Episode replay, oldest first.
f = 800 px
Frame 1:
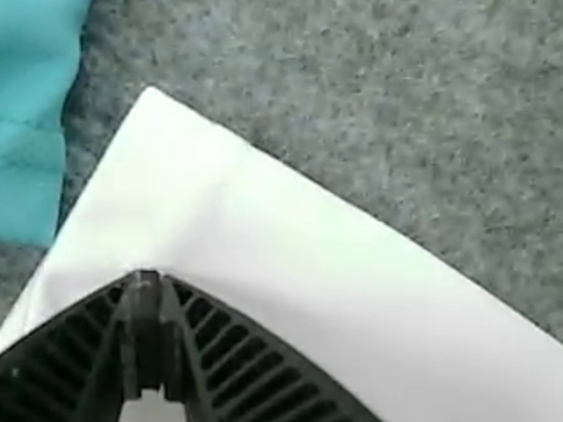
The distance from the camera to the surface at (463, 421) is 0.135 metres.
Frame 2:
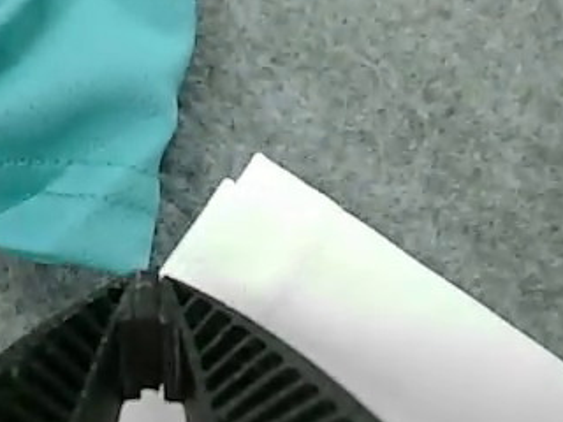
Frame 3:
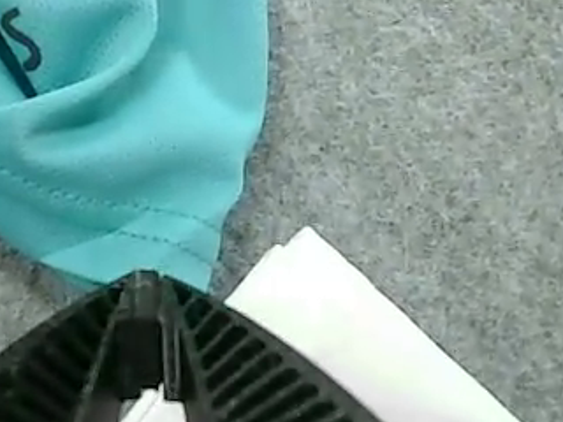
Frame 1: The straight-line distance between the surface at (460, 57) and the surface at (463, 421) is 0.061 metres.
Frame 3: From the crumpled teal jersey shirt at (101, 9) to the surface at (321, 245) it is 0.068 metres.
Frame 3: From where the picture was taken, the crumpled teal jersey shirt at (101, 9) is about 0.147 metres away.
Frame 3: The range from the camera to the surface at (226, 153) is 0.157 metres.
